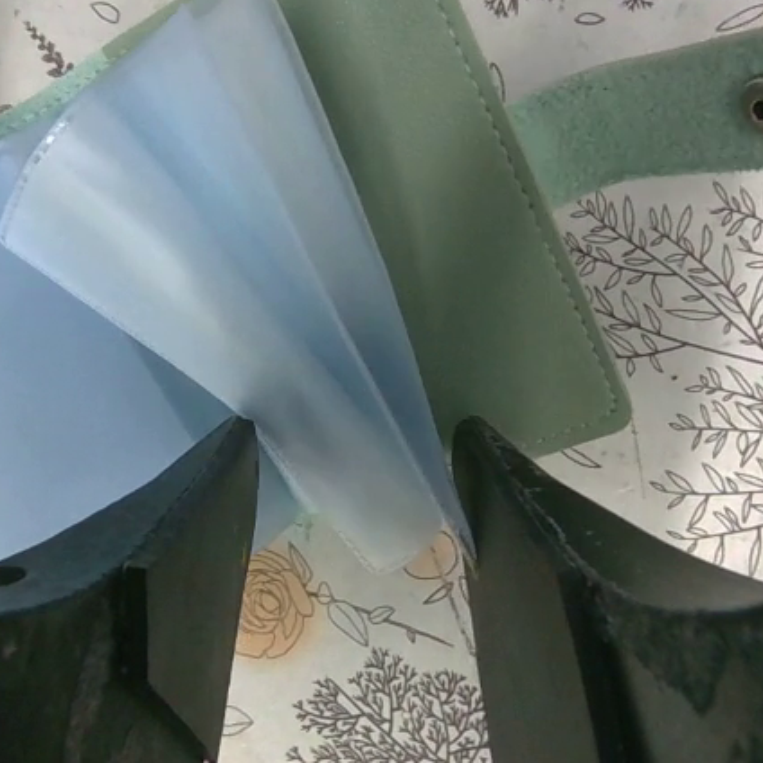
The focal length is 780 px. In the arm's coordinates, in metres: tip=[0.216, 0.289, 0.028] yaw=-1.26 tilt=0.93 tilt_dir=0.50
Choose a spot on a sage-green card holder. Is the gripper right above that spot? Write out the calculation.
Sage-green card holder: at (465, 168)
Going straight down, the gripper lands at: (354, 435)
Error right in the picture ≈ 0.024 m
Error up in the picture ≈ 0.046 m
Picture right, in the arm's axes = (cos(yaw), sin(yaw)) = (cos(-1.26), sin(-1.26)) = (0.306, -0.952)
Picture up, in the arm's axes = (-sin(yaw), cos(yaw)) = (0.952, 0.306)
Move = error right * picture right + error up * picture up = 0.024 * (0.306, -0.952) + 0.046 * (0.952, 0.306) = (0.051, -0.009) m
Goal = tip + move = (0.216, 0.289) + (0.051, -0.009) = (0.267, 0.280) m
Length of the move = sqrt(0.051^2 + (-0.009)^2) = 0.052 m
Lined up (within 0.02 m)? 0.052 >= 0.02, so no
